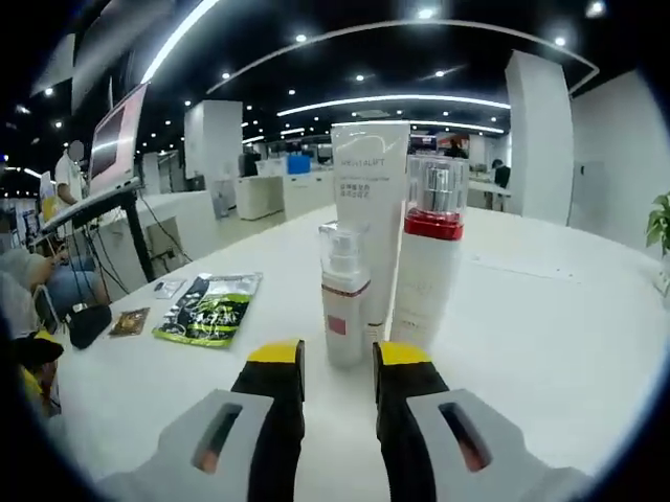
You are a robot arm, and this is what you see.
(1) Which of these two is further from the camera: the spot at (195, 150), the spot at (218, 341)?
Solution: the spot at (195, 150)
(2) At what distance from the camera does the spot at (225, 208) appear? Round it.
Solution: 395 cm
(3) Who is nearer to the camera, the spot at (393, 157) or the spot at (283, 106)?
Solution: the spot at (393, 157)
(4) I want to know how far the spot at (373, 403) is from the camera. Round it.
Solution: 14 cm
(5) Estimate the camera's range to the spot at (244, 320). Round it.
Solution: 23 cm
